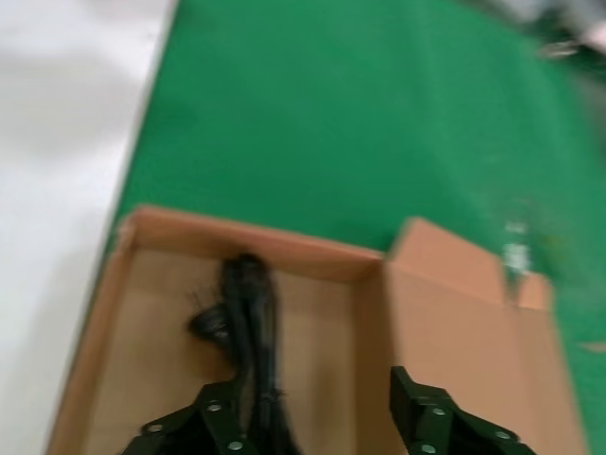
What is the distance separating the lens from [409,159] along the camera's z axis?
0.435 metres

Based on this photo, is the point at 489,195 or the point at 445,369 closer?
the point at 445,369

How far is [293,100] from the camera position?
0.409 metres

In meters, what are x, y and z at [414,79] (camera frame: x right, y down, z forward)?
(0.135, -0.179, 0.497)

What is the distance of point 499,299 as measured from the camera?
1.235 feet

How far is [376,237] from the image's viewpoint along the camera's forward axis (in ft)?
1.239

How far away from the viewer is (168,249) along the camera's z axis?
295 mm

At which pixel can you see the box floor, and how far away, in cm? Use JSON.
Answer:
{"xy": [319, 335], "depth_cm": 31.7}

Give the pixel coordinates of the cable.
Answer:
[247,326]

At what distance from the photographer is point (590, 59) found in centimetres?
243.5

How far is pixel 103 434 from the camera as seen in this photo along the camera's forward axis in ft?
0.773

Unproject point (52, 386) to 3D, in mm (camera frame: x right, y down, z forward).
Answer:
(-141, 90, 232)

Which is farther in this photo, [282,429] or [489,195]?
[489,195]

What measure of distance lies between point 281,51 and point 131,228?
0.263 m

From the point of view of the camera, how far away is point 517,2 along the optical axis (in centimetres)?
239.2

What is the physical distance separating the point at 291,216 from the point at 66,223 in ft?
0.552

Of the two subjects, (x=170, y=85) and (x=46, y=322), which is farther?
(x=170, y=85)

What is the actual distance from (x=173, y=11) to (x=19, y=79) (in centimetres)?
16.2

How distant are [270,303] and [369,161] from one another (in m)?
0.202
